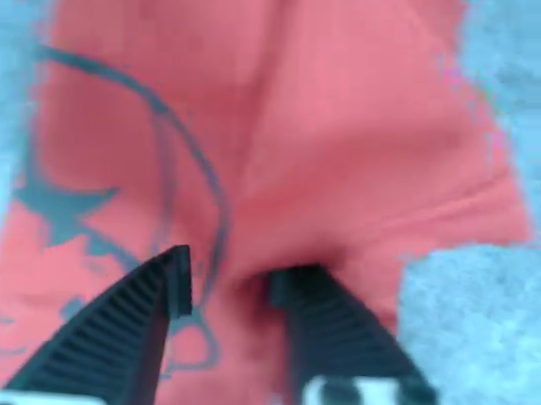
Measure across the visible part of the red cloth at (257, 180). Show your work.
Physical span: about 15.8 cm
Edges: (16, 180), (516, 180)
Span in pixels = 516 - 16 = 500 px
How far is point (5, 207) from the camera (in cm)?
16.0
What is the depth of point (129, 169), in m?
0.143
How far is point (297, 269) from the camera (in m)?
0.123
